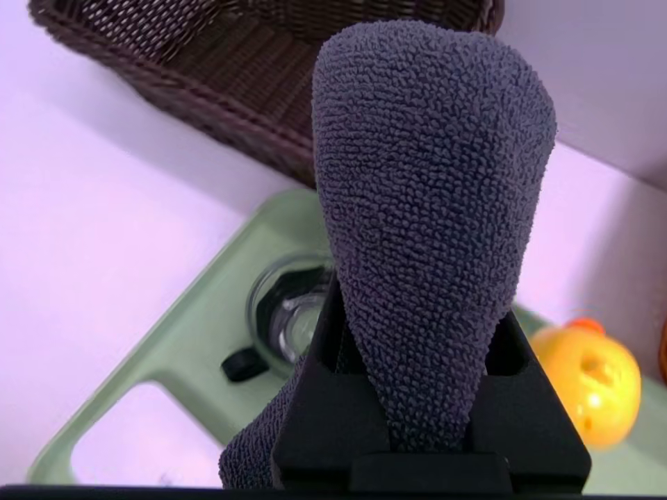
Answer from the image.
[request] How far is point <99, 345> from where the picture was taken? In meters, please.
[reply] 0.318 m
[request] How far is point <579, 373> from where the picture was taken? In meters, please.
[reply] 0.175 m
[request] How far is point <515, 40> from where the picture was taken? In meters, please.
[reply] 0.346 m
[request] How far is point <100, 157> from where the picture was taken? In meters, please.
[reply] 0.408 m
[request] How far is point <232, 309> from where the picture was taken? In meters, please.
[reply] 0.326 m
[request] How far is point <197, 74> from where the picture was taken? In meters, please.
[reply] 0.420 m
